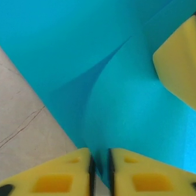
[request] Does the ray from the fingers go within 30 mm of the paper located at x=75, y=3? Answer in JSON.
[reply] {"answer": false}
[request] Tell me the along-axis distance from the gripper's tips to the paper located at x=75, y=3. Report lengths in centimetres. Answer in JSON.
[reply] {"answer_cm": 2.9}
